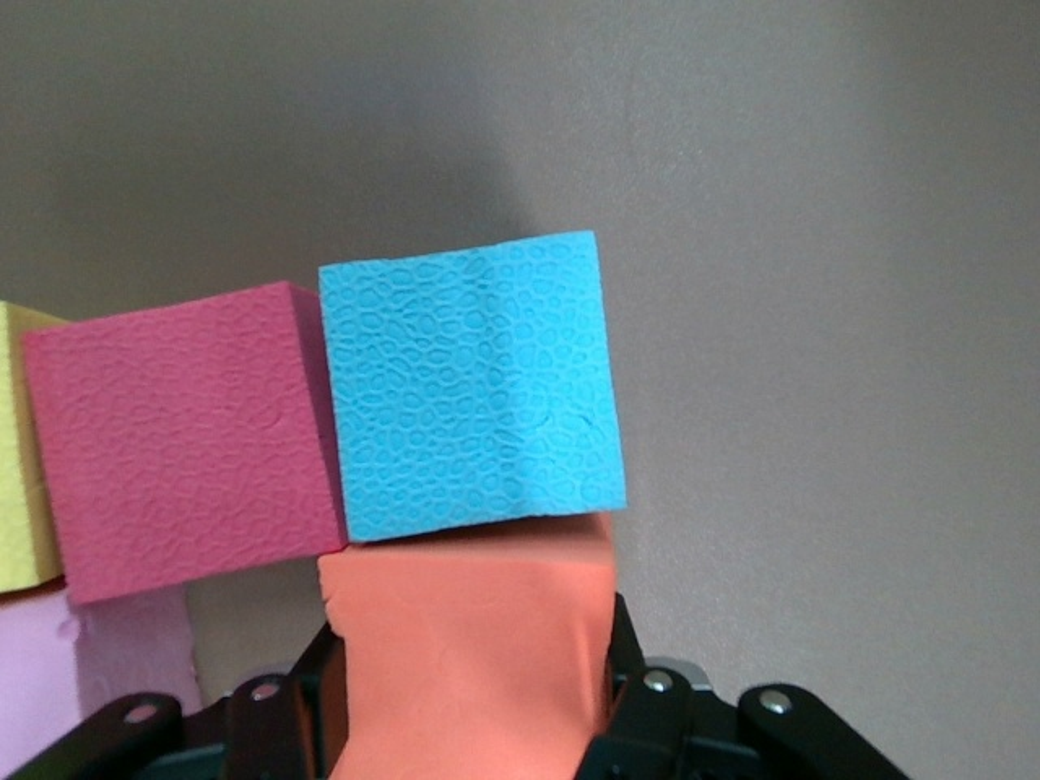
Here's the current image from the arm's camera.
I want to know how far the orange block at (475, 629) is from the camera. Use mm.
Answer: 125
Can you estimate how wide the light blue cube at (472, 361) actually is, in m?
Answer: 0.057
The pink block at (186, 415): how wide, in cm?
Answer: 6.1
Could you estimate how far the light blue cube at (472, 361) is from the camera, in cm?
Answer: 13.1
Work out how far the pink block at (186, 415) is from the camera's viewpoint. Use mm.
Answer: 133
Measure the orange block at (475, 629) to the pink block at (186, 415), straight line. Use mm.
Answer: 76
